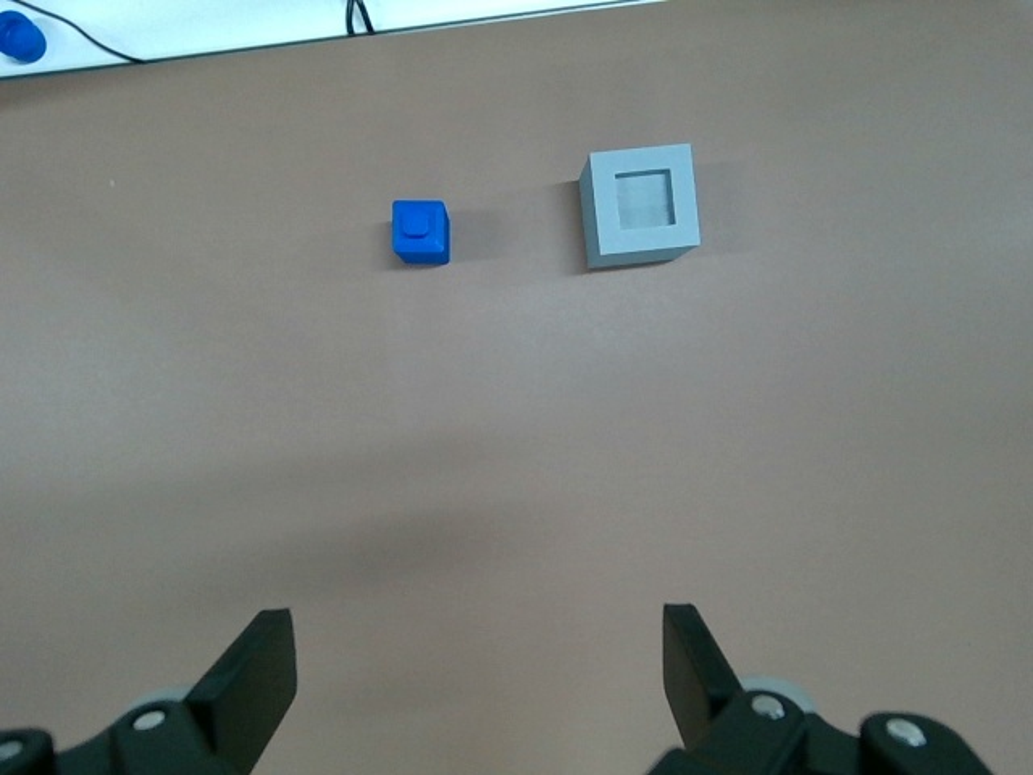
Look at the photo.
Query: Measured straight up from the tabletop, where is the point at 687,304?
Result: 0.000 m
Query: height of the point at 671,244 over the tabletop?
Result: 0.070 m
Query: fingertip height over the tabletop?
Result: 0.461 m
